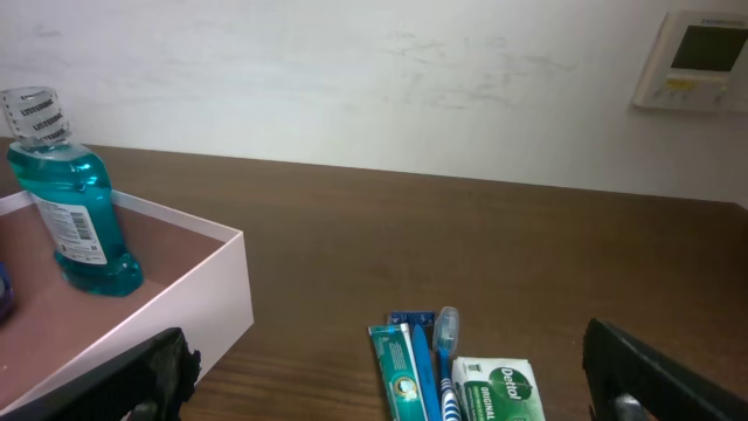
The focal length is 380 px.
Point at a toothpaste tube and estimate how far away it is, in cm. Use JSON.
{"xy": [390, 337], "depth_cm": 30.5}
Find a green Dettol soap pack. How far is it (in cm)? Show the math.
Location: (494, 380)
Edges: (456, 388), (537, 388)
Size in the image = 537 - 456 = 81 px
Physical size ~ 5.2 cm
Distance from the camera = focal length * physical size / size in the image = 380 * 5.2 / 81 = 24.4 cm
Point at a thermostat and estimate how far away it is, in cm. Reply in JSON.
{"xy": [694, 76], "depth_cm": 53.4}
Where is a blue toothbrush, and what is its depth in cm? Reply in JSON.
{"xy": [448, 322], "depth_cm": 30.6}
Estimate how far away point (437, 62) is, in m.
0.553
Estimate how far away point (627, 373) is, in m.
0.077
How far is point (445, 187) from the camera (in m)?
0.596
